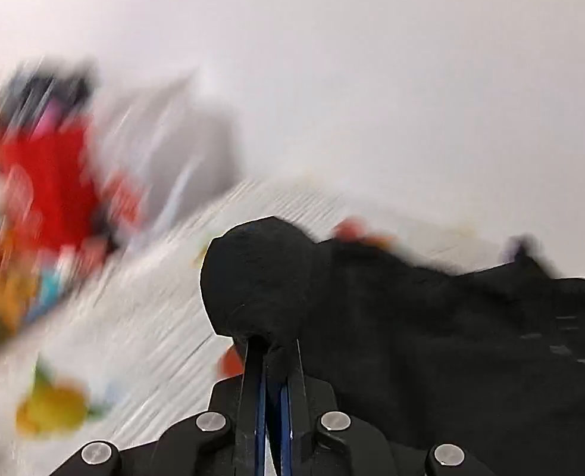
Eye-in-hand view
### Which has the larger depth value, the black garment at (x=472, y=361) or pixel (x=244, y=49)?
I'd go with pixel (x=244, y=49).

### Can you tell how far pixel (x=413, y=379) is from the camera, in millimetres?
I'd estimate 244 millimetres.

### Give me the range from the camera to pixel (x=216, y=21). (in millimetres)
Depth: 535 millimetres.

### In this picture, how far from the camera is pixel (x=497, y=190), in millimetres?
The camera is 444 millimetres from pixel (x=497, y=190).

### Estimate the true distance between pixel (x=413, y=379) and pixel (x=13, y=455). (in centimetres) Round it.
It's about 28 centimetres.

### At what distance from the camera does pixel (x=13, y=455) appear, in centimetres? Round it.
15 centimetres.

